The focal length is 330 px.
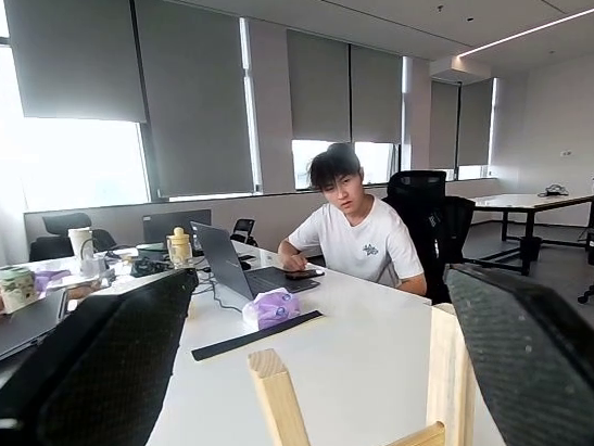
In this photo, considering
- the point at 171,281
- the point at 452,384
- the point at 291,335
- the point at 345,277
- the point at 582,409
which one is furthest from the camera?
the point at 345,277

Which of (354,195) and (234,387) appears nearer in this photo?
(234,387)

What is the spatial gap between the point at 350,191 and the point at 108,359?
1.106 metres

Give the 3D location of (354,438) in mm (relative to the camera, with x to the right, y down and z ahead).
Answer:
(77, 291, 416)

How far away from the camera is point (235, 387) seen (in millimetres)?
544

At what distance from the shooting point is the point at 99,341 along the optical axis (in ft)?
0.194

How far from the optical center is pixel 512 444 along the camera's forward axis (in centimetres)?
5.9

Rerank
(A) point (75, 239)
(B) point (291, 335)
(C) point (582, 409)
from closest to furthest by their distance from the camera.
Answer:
(C) point (582, 409), (B) point (291, 335), (A) point (75, 239)

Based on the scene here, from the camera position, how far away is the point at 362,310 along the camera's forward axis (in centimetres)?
83.1

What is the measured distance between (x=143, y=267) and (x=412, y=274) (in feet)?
3.224

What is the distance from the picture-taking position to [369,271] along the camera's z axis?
4.071ft

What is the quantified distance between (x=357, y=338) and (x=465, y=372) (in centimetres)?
47.5

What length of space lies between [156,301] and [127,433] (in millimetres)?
27

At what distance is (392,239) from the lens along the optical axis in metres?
1.185

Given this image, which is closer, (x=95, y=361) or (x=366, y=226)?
(x=95, y=361)

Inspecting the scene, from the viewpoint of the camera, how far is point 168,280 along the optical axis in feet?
0.280

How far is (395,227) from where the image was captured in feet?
3.917

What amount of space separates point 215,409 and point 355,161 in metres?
0.875

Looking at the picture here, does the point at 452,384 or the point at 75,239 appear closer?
the point at 452,384

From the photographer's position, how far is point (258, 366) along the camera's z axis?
0.677 ft

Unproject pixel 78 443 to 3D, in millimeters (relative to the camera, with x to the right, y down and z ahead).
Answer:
(-35, 35, 51)

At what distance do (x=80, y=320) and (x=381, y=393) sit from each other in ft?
1.768

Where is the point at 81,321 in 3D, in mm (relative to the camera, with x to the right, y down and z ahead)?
(-40, 19, 62)
